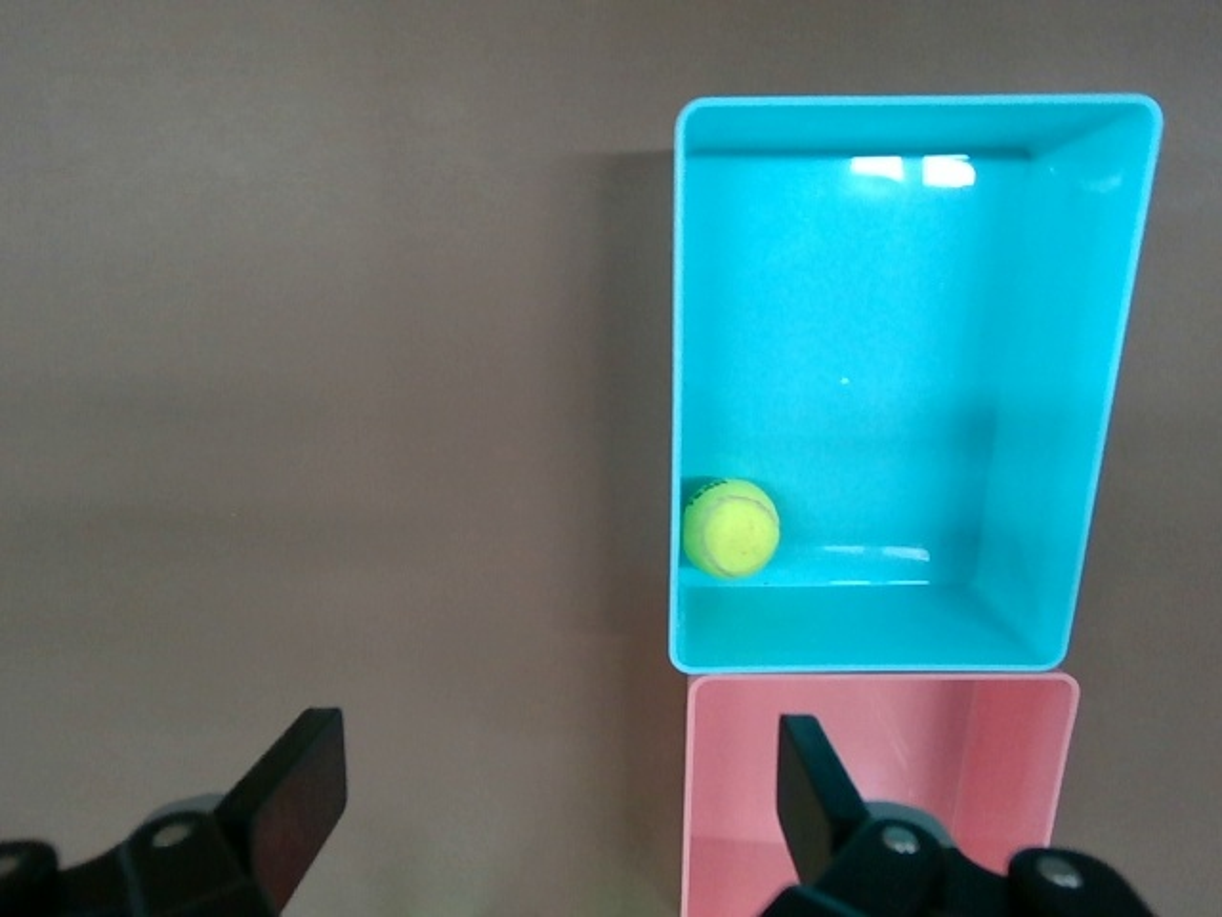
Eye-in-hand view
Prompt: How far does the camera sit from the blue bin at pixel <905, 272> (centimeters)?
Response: 49 cm.

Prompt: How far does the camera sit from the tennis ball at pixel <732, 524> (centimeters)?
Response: 47 cm.

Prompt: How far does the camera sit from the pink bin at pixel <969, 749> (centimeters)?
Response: 58 cm.

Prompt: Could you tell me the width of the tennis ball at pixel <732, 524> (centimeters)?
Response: 6 cm.

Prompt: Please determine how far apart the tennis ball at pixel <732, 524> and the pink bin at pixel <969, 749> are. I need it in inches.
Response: 12 in.

